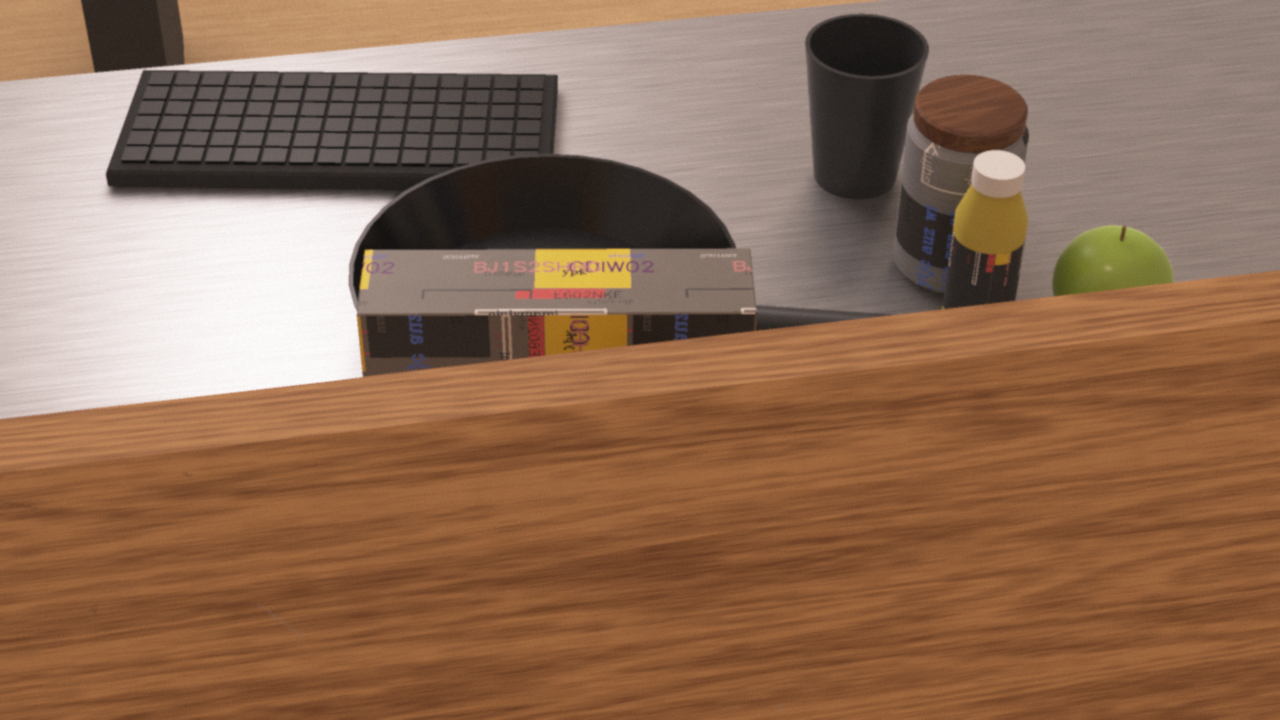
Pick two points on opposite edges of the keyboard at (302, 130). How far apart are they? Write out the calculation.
Physical span ≈ 30.1 cm
Edges: (122, 128), (554, 133)
Span in pixels = √((554 - 122)² + (133 - 128)²) = 432 px
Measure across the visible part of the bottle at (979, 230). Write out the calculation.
Physical span ≈ 4.3 cm
Edges: (953, 227), (1025, 236)
Span in pixels = √((1025 - 953)² + (236 - 227)²) = 73 px
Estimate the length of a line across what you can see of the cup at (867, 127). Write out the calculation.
Physical span ≈ 12.3 cm
Edges: (867, 14), (867, 198)
Span in pixels = 198 - 14 = 184 px
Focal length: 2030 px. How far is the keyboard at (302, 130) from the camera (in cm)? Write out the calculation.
Distance = focal length × physical span / span in pixels = 2030 × 30.1 / 432 = 141.4 cm
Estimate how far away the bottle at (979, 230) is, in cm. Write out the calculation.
Distance = focal length × physical span / span in pixels = 2030 × 4.3 / 73 = 119.6 cm
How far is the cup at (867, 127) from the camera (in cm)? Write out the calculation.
Distance = focal length × physical span / span in pixels = 2030 × 12.3 / 184 = 135.7 cm
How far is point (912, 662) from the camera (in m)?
0.602
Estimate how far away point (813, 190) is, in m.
1.387
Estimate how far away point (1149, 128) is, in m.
1.448
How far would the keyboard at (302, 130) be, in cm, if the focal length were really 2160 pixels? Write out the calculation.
Distance = focal length × physical span / span in pixels = 2160 × 30.1 / 432 = 150.5 cm
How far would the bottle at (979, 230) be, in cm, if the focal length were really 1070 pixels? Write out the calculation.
Distance = focal length × physical span / span in pixels = 1070 × 4.3 / 73 = 63.0 cm
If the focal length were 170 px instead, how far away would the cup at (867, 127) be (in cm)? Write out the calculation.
Distance = focal length × physical span / span in pixels = 170 × 12.3 / 184 = 11.4 cm
